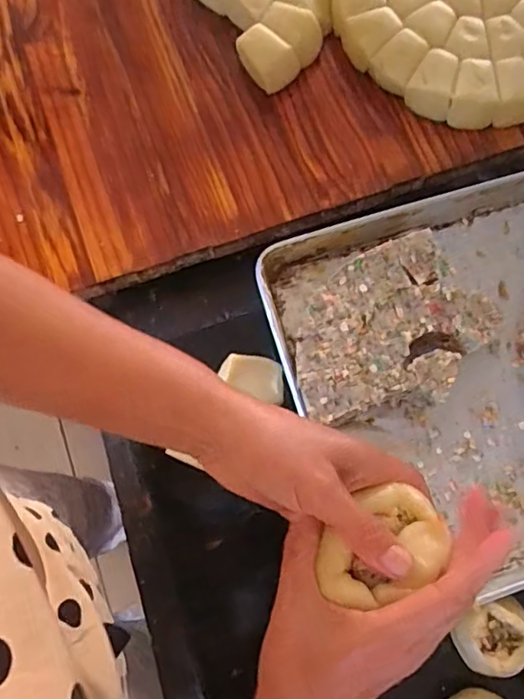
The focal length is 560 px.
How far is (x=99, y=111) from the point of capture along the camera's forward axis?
0.675m

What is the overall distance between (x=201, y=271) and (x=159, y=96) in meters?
0.214

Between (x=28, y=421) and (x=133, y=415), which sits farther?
(x=28, y=421)

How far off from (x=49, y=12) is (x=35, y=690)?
74.1cm

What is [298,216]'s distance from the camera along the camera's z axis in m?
0.631

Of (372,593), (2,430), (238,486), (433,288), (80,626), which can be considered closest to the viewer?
(372,593)

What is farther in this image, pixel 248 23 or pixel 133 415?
pixel 248 23

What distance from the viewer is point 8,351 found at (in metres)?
0.291

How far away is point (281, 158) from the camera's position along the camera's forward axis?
2.148 ft

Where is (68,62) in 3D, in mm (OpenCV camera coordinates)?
(-225, -335, 699)

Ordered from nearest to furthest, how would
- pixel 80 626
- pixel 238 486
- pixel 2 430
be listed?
pixel 238 486, pixel 80 626, pixel 2 430

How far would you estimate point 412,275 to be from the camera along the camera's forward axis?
1.892 ft

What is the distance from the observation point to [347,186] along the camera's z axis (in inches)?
25.14

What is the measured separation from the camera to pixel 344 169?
25.48 inches

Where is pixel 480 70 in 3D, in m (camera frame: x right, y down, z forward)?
(0.241, -0.305, 0.620)

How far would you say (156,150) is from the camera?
65.6cm

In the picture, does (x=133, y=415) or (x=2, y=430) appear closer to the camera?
(x=133, y=415)

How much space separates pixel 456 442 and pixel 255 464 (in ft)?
1.195

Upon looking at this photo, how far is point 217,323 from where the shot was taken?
0.647 meters

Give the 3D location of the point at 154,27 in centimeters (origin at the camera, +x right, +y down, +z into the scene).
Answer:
(-12.8, -38.8, 71.5)

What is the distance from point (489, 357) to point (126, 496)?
425 millimetres

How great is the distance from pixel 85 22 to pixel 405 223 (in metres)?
0.460

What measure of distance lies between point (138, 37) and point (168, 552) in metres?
0.615
